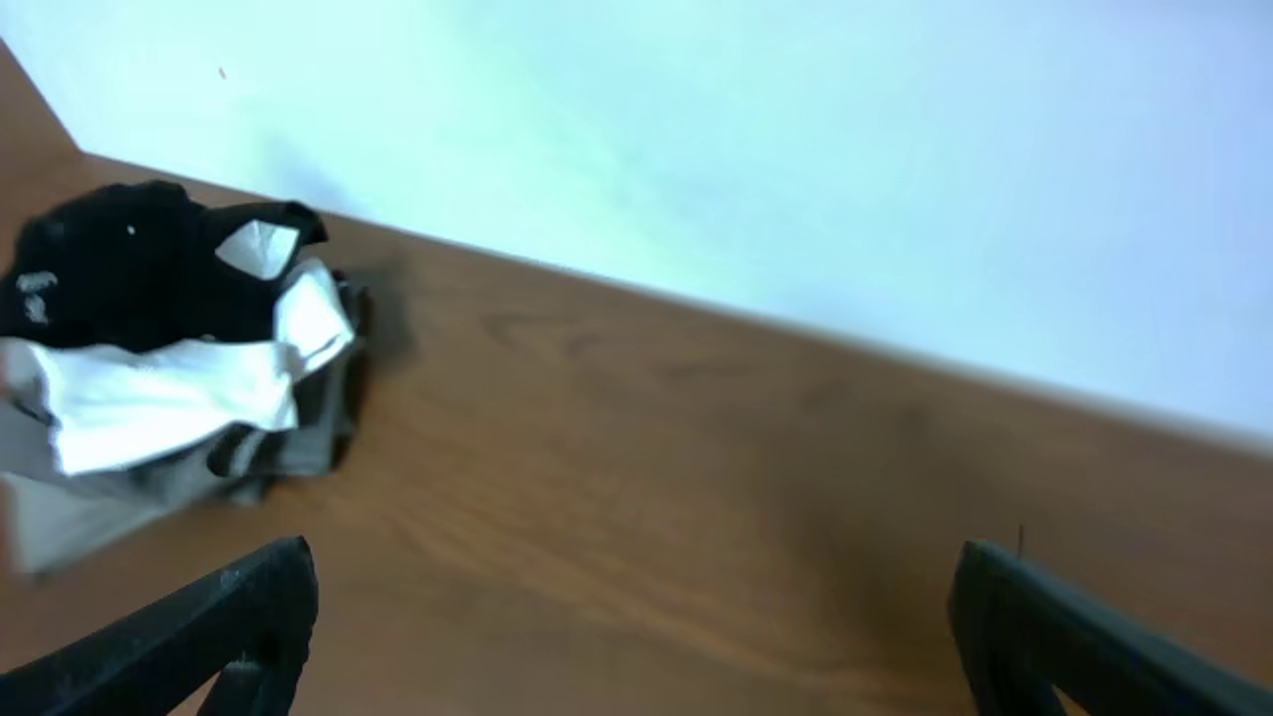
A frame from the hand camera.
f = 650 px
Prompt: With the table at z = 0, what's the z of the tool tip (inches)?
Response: about 15.8 in

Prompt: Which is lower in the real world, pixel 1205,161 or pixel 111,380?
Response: pixel 111,380

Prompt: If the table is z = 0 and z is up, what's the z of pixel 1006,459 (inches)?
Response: about 0.0 in

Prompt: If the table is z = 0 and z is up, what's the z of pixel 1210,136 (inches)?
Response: about 10.9 in

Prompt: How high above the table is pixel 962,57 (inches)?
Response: about 11.9 in

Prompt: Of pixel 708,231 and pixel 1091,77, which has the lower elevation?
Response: pixel 708,231

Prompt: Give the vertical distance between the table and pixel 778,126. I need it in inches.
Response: about 8.9 in

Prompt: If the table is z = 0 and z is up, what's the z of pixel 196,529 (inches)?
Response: about 0.0 in

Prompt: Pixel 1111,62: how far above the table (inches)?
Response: about 12.3 in

